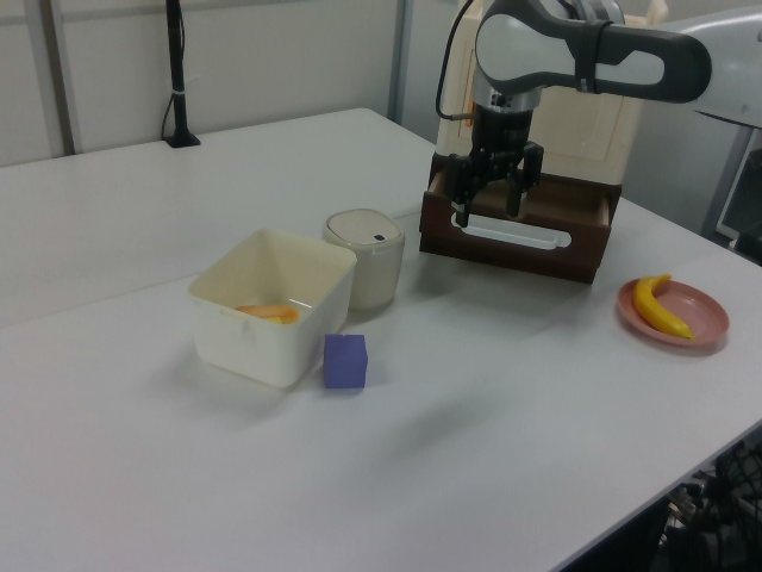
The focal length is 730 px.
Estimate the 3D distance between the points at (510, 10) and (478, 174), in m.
0.26
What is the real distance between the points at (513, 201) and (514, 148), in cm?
11.5
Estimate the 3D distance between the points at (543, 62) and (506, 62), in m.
0.04
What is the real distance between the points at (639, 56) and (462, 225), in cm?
38.1
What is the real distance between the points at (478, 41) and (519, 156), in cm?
23.9
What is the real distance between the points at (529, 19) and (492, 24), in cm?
4.0
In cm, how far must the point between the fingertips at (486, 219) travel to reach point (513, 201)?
4.7
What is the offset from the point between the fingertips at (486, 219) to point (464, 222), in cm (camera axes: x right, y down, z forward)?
-3.4, 0.6, -3.2
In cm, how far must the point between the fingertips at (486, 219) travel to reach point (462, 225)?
4.7
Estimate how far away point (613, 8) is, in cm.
78.6
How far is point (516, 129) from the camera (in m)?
0.91
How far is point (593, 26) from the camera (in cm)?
68.2
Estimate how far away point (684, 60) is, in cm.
63.1
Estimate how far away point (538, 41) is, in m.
0.72
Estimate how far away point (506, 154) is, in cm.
96.1
